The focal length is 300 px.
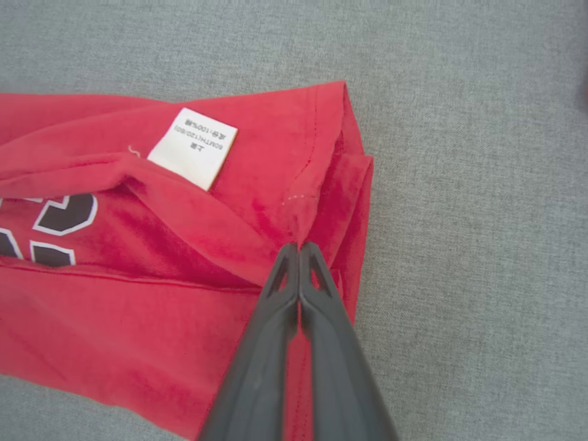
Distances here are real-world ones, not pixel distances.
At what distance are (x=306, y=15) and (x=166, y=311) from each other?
0.557 feet

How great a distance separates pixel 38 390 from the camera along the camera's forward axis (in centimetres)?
15.2

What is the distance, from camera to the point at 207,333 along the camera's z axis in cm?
12.6

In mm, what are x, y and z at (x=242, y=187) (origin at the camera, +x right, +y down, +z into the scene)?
(-24, -15, 142)

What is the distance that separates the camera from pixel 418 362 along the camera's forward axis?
13.0 centimetres

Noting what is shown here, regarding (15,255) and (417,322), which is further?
(15,255)

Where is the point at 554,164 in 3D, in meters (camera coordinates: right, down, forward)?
(0.127, -0.028, 0.140)

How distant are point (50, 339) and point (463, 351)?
0.202 m

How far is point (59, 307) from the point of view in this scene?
0.449 ft

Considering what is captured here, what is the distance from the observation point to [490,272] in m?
0.133

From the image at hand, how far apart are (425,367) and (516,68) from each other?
0.522ft

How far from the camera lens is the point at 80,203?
0.514 ft

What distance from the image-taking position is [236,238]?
0.412ft

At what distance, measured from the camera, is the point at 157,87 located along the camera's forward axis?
170mm

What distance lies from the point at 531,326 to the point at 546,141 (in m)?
0.091

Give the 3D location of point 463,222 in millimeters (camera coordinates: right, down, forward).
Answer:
(81, 1, 139)

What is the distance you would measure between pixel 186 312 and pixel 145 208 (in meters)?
0.054

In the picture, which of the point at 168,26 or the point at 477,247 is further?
the point at 168,26

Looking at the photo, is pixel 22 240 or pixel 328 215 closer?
pixel 328 215

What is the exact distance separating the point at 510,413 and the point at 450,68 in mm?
172

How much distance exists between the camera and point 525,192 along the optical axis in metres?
0.139
